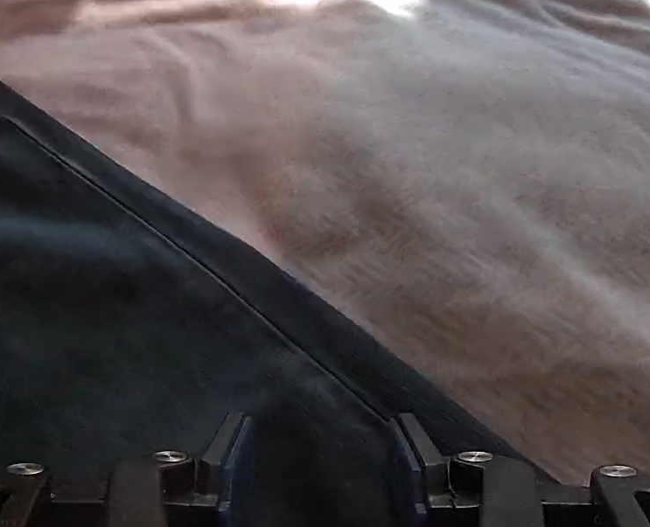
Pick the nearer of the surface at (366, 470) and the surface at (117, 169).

The surface at (366, 470).

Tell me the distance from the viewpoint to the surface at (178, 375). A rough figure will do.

181 mm.

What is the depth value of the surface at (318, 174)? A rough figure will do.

237 mm.

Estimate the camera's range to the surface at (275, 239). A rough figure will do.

217 mm.

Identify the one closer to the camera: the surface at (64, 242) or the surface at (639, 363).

The surface at (639, 363).

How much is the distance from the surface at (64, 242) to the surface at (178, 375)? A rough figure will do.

82 mm.

